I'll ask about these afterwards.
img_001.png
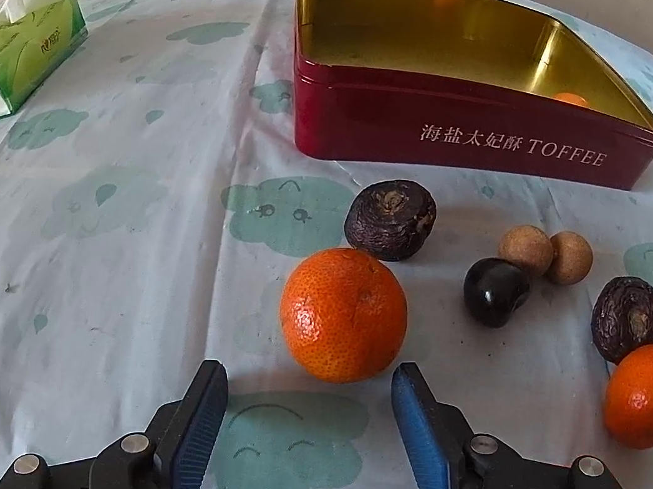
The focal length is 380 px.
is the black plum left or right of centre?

Right.

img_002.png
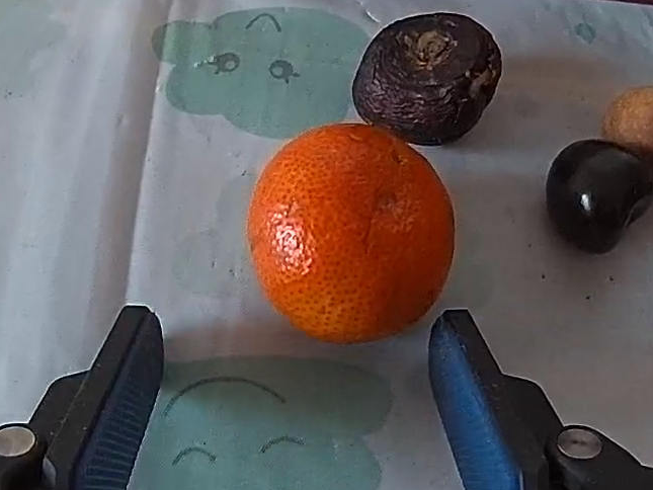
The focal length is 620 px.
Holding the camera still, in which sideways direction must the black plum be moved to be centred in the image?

Left.

